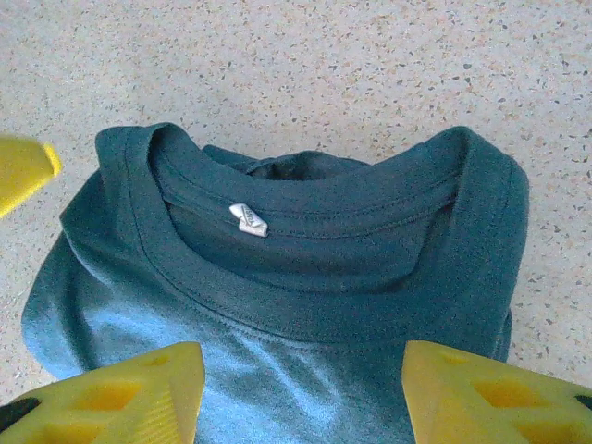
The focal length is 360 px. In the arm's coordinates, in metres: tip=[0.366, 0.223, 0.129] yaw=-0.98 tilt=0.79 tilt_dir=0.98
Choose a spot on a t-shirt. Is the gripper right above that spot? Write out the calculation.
T-shirt: pixel (339, 259)
Going straight down, the gripper lands at: (340, 350)
Error right in the image ≈ -0.002 m
Error up in the image ≈ 0.034 m
Image right, in the arm's axes = (cos(yaw), sin(yaw)) = (cos(-0.98), sin(-0.98)) = (0.557, -0.830)
Image up, in the arm's axes = (-sin(yaw), cos(yaw)) = (0.830, 0.557)
Move = error right × image right + error up × image up = -0.002 × (0.557, -0.830) + 0.034 × (0.830, 0.557) = (0.027, 0.021) m
New position = tip + move = (0.366, 0.223) + (0.027, 0.021) = (0.393, 0.244) m
Length of the move = √(0.027² + 0.021²) = 0.034 m
Lined up (within 0.02 m)? 0.034 ≥ 0.02, so no
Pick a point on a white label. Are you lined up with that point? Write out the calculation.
White label: pixel (252, 224)
Going straight down, the gripper lands at: (340, 350)
Error right in the image ≈ -0.040 m
Error up in the image ≈ 0.052 m
Image right, in the arm's axes = (cos(yaw), sin(yaw)) = (cos(-0.98), sin(-0.98)) = (0.557, -0.830)
Image up, in the arm's axes = (-sin(yaw), cos(yaw)) = (0.830, 0.557)
Move = error right × image right + error up × image up = -0.040 × (0.557, -0.830) + 0.052 × (0.830, 0.557) = (0.021, 0.062) m
New position = tip + move = (0.366, 0.223) + (0.021, 0.062) = (0.387, 0.285) m
Length of the move = √(0.021² + 0.062²) = 0.065 m
Lined up (within 0.02 m)? 0.065 ≥ 0.02, so no
